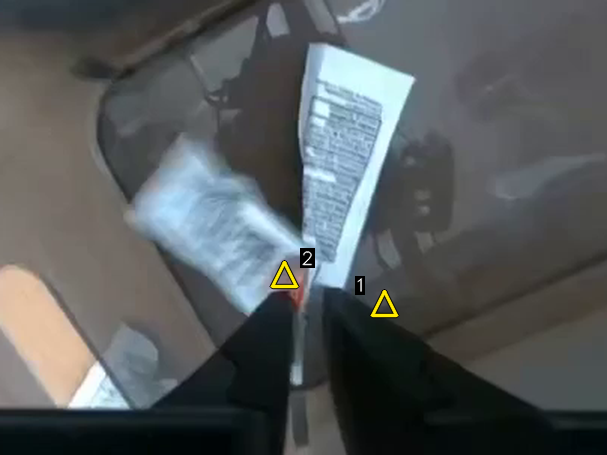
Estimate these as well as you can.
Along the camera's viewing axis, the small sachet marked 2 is 14.4 centimeters out.
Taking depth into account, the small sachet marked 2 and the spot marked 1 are 3.8 centimeters apart.
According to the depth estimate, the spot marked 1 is 16.2 centimeters from the camera.
